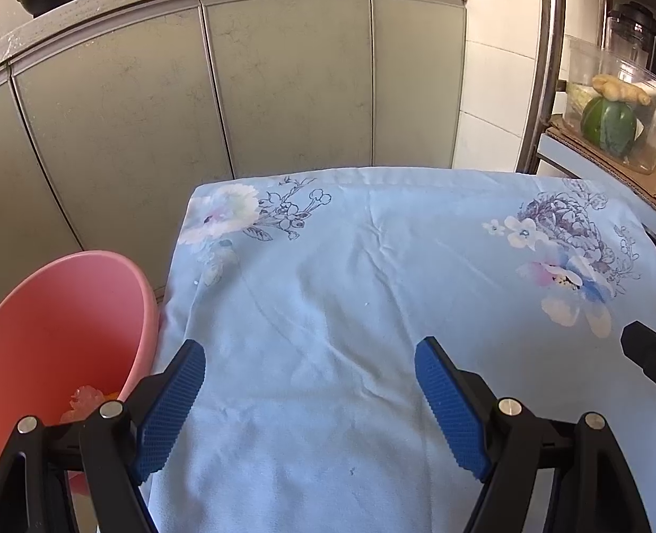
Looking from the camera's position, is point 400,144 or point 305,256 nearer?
point 305,256

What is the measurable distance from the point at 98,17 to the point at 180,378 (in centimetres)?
63.6

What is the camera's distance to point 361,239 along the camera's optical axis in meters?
0.264

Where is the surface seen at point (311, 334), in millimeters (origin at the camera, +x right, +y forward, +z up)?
(-10, 203, -43)

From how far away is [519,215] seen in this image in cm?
28.4

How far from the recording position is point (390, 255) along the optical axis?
252 mm

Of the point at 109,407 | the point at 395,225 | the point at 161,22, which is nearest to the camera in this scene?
the point at 109,407

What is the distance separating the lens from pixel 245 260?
24.9cm

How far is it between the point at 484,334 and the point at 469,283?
0.148ft

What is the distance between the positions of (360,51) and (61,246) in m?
0.830

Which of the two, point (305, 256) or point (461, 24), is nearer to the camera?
point (305, 256)

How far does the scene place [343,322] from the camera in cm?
20.9

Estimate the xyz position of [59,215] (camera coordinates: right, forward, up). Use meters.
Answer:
(-0.564, 0.512, 0.105)

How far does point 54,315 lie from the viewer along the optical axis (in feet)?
0.827

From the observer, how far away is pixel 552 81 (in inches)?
13.61

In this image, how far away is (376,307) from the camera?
21.8 cm

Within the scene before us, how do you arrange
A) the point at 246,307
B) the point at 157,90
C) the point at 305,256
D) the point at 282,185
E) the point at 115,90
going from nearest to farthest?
the point at 246,307 < the point at 305,256 < the point at 282,185 < the point at 115,90 < the point at 157,90

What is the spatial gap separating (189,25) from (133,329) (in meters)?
0.540

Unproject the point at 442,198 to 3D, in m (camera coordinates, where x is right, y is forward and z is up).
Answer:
(0.109, 0.293, 0.064)

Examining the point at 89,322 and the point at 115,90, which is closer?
the point at 89,322

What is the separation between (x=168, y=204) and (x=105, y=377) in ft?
1.473

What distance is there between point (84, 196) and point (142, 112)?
21.5 centimetres

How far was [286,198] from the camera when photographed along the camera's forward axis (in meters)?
0.292
